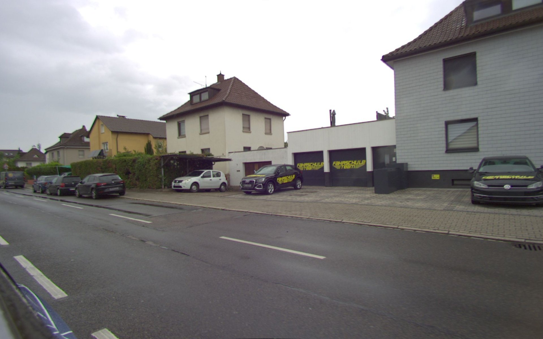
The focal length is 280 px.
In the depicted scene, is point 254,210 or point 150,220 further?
point 150,220

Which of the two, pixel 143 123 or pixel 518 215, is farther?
pixel 143 123

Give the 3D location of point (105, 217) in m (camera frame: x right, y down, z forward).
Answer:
(-5.73, 1.67, 10.01)

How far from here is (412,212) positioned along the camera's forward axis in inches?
326

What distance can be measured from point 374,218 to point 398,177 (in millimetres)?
6858

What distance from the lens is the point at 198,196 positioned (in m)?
15.7

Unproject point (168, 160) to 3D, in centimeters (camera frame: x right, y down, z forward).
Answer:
(-637, -48, 1827)

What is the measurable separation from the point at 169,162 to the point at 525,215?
18009 millimetres

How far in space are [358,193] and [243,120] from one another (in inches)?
556

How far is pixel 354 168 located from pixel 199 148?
46.3ft

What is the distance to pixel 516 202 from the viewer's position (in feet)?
25.3

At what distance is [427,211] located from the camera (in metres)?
8.20

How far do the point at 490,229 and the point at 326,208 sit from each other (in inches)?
175

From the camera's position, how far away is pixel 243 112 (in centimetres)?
2462

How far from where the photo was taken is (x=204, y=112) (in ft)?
80.7

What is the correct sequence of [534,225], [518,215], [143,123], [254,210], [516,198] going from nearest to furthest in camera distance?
[534,225] < [518,215] < [516,198] < [254,210] < [143,123]

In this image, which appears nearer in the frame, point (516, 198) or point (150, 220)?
point (516, 198)

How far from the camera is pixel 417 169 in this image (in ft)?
45.6

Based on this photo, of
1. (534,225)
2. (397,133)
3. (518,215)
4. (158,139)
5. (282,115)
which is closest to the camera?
(534,225)

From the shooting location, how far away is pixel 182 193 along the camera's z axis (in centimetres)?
1777

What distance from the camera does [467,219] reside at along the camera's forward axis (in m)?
7.08

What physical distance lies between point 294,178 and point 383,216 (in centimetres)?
829

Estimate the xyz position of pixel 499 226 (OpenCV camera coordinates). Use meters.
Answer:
(5.30, 1.28, 6.43)
